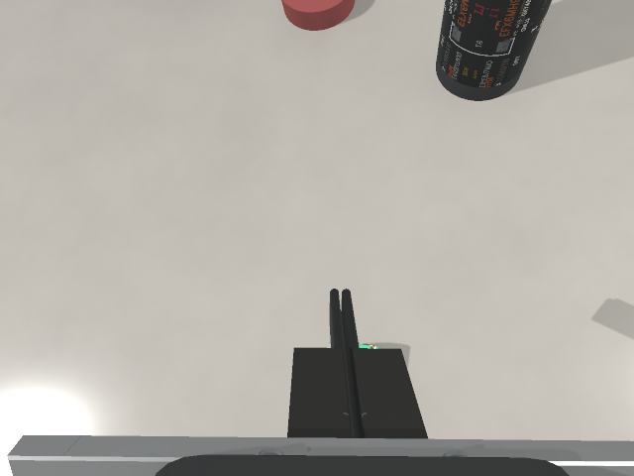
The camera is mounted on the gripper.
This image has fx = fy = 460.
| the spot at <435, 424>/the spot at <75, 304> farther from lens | the spot at <75, 304> |
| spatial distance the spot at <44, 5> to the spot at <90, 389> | 360 mm |
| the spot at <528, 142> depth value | 314 mm |
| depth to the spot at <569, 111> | 318 mm |
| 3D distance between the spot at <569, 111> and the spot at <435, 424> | 230 mm |
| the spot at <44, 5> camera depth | 429 mm |
